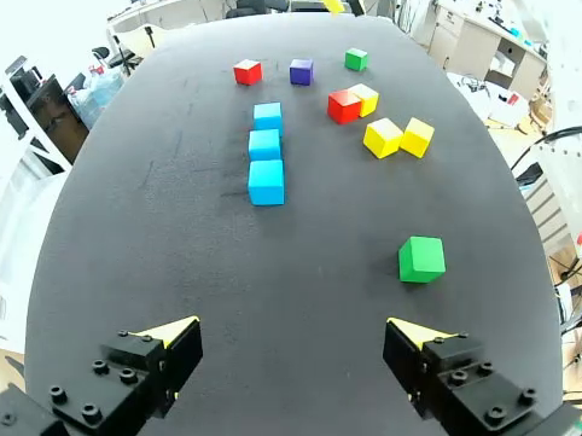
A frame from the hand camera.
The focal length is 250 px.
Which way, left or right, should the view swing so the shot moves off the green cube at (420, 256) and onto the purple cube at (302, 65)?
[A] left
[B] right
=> A
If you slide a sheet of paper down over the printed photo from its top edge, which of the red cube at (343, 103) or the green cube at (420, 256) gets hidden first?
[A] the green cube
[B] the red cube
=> B
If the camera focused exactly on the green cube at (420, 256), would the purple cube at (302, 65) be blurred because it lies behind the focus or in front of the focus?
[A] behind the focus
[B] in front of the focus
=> A
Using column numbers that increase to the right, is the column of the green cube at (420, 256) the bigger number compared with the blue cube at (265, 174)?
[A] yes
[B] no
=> A
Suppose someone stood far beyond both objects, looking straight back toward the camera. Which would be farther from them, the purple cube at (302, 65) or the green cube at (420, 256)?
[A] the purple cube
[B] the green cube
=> B
